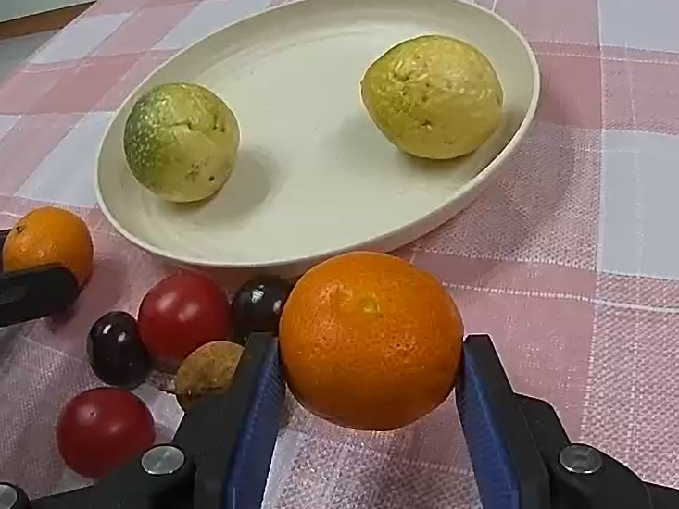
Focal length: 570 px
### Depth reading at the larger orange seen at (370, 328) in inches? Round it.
4 inches

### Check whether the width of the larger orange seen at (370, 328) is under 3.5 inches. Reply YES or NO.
YES

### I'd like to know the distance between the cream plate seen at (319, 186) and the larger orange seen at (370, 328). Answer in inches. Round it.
5 inches

